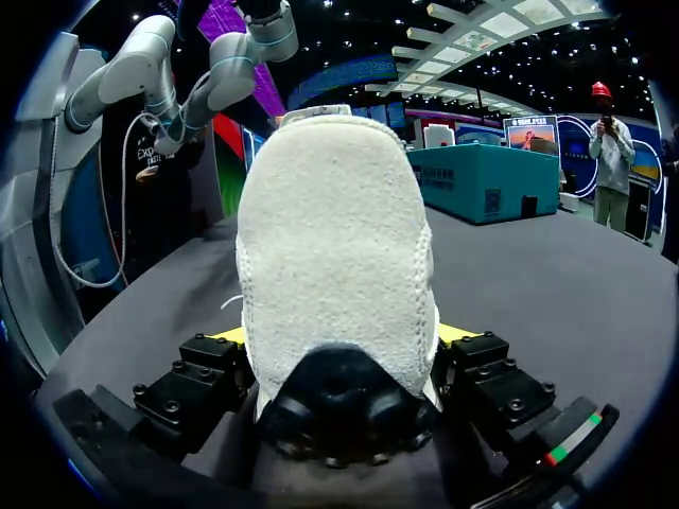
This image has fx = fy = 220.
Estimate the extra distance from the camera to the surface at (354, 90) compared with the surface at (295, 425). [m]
6.121

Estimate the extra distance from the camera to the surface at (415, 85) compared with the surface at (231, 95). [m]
5.757

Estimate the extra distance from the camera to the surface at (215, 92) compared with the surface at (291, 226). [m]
0.262

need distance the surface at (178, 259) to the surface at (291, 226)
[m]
0.414

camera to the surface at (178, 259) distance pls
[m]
0.343

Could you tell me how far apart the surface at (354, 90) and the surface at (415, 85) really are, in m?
2.162

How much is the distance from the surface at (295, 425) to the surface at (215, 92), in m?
0.512

